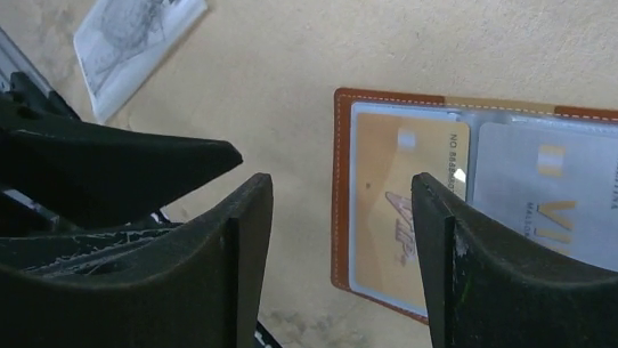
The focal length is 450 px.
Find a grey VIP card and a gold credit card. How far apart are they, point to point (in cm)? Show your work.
Grey VIP card: at (563, 189), depth: about 15.8 cm
Gold credit card: at (399, 144), depth: about 20.4 cm
Difference across the image: about 5.5 cm
Depth difference = 20.4 - 15.8 = 4.6 cm
Total distance = sqrt(difference across the image^2 + depth difference^2) = sqrt(5.5^2 + 4.6^2) = 7.2 cm
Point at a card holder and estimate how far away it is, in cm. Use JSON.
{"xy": [563, 162], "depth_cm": 15.8}
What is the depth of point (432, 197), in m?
0.117
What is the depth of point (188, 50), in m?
0.292
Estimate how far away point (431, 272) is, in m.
0.116
